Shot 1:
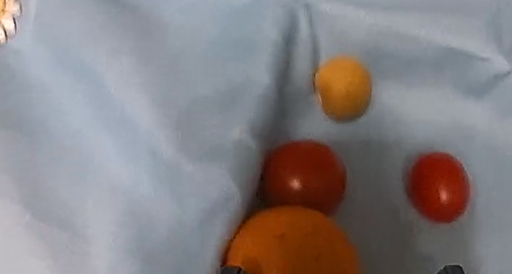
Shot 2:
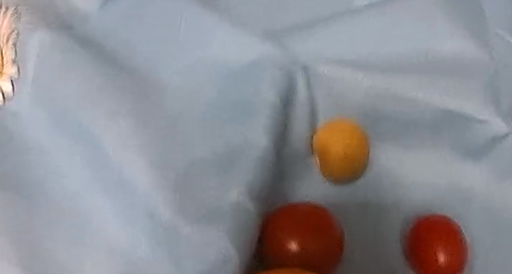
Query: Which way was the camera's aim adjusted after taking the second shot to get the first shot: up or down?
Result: Down
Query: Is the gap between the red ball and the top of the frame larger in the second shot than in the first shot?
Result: Yes
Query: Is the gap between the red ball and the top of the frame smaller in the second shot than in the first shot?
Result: No
